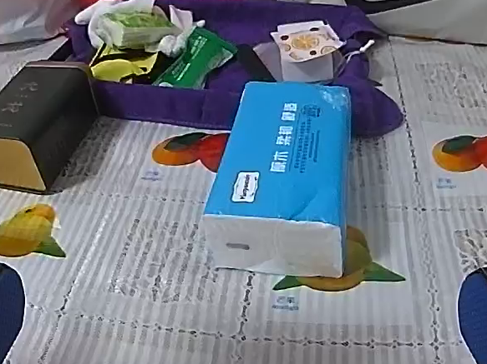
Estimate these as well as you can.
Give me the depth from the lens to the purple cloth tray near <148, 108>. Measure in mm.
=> 492 mm or so.
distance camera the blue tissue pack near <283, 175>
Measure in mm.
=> 337 mm from the camera.
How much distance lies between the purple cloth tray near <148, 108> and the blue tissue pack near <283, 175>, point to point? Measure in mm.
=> I get 200 mm.
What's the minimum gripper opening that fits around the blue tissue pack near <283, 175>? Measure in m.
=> Around 0.088 m across.
